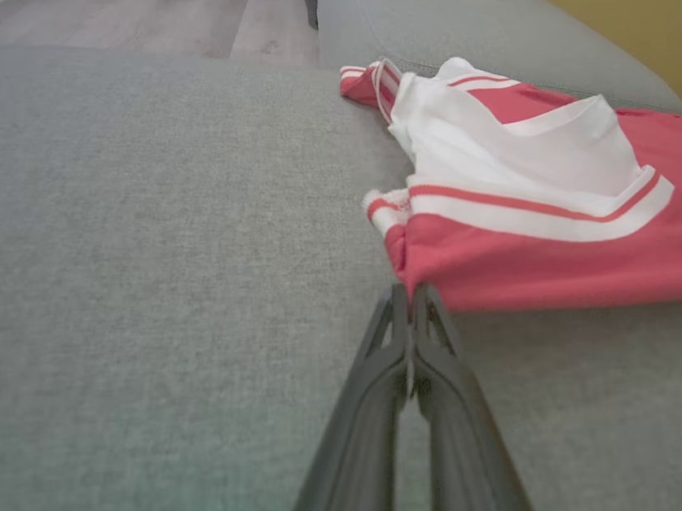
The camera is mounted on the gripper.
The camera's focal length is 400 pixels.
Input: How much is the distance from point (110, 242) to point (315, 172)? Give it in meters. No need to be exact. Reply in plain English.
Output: Point (110, 242) and point (315, 172) are 0.09 meters apart.
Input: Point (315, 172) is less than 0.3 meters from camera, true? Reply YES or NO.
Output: YES
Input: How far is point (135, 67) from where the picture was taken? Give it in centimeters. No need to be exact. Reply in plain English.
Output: Point (135, 67) appears at a camera distance of 28 centimeters.
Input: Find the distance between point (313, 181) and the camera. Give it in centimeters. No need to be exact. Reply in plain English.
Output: Relative to the camera, point (313, 181) sits at a depth of 19 centimeters.
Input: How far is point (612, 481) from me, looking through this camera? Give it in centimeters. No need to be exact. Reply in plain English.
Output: Point (612, 481) appears at a camera distance of 10 centimeters.
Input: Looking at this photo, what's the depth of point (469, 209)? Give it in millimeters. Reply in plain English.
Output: The depth of point (469, 209) is 126 millimeters.
